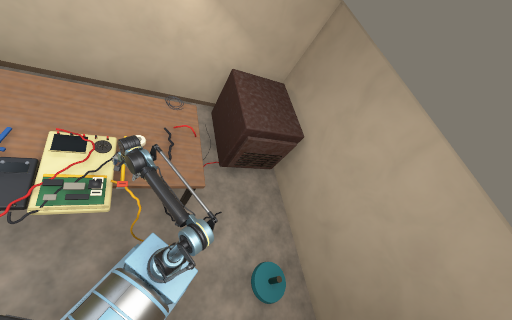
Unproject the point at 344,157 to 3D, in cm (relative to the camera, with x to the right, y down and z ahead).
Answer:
(84.9, -2.4, 216.6)

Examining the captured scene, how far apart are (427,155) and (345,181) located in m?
0.704

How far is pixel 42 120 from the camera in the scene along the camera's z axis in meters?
1.368

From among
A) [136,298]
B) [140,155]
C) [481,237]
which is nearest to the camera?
[140,155]

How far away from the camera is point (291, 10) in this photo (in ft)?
7.539

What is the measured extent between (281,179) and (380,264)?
1483 mm

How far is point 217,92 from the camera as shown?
303.1 centimetres

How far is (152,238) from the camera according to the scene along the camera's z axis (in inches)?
58.02

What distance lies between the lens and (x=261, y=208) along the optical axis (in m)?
2.729

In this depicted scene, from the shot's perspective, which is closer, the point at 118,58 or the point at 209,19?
the point at 209,19

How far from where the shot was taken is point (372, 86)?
1964 mm

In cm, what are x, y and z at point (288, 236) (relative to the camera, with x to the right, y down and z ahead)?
(38.9, 91.6, 270.3)

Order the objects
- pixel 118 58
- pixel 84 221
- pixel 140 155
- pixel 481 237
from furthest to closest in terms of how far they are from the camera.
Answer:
pixel 118 58 → pixel 84 221 → pixel 481 237 → pixel 140 155

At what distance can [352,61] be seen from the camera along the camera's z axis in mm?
2159

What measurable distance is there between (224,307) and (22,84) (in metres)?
2.222

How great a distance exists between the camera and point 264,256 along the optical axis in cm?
242.8

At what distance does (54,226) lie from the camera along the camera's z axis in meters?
1.745

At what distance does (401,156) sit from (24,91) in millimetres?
2601

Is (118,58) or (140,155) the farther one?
(118,58)

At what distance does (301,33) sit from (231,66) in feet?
2.887

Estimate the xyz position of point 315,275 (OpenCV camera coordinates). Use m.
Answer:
(0.628, 1.220, 2.383)

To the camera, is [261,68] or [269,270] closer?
[269,270]

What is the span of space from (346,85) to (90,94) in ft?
7.082
